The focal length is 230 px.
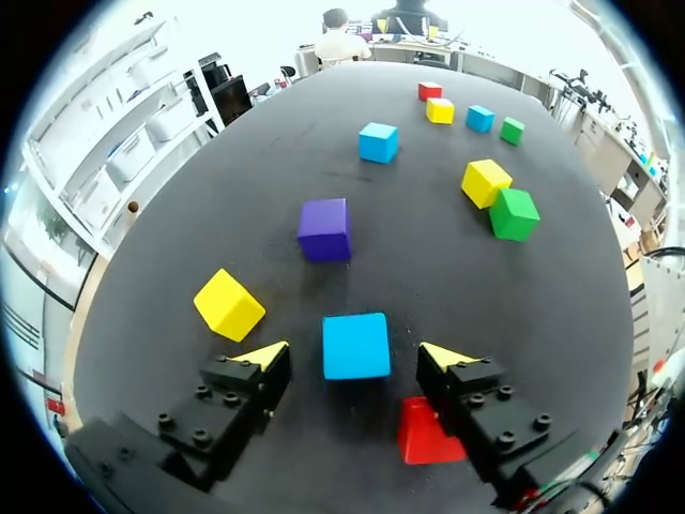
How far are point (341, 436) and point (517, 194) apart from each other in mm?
208

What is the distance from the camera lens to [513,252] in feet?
0.482

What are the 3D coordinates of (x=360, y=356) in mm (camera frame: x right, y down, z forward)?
(3, 45, 101)

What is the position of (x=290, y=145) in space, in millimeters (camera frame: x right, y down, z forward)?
(-78, -146, 247)

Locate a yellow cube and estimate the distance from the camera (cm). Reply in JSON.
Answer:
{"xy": [230, 305], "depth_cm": 11.3}

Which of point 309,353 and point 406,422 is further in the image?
point 309,353

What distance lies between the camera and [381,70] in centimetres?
45.5

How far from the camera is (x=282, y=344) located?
103mm

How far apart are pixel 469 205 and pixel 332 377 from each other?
0.560ft

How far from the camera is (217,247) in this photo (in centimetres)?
17.3

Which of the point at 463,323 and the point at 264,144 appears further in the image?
the point at 264,144

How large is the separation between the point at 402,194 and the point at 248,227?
0.137 meters

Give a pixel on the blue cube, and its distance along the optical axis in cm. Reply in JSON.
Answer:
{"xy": [355, 345], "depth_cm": 10.5}

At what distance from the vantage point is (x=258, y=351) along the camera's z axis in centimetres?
9.2

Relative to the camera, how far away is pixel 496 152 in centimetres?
21.7

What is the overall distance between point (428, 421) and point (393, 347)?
0.052 m

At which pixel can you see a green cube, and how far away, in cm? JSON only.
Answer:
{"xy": [514, 212], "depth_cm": 13.0}

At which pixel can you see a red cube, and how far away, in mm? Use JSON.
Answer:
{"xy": [427, 434], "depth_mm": 73}

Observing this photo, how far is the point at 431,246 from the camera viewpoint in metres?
0.156

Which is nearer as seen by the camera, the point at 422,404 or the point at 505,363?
the point at 422,404

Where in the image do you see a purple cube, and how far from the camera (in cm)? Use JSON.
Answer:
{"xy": [323, 229], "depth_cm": 13.4}

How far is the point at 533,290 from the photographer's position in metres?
0.129
